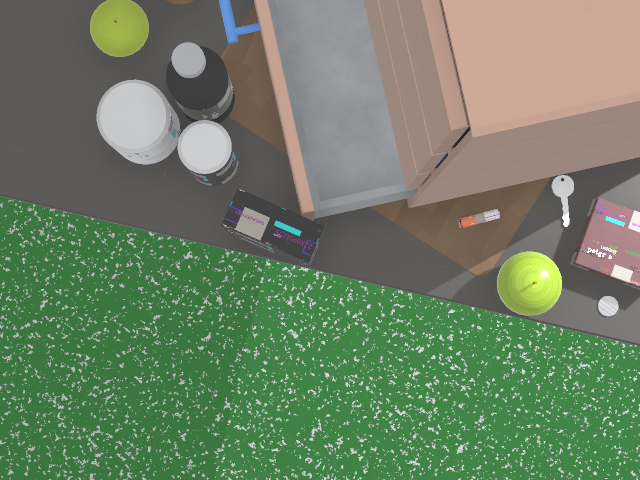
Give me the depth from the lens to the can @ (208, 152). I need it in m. 1.36 m
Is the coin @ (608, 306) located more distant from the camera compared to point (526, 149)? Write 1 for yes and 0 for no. 1
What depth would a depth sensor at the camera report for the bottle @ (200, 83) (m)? 1.32 m
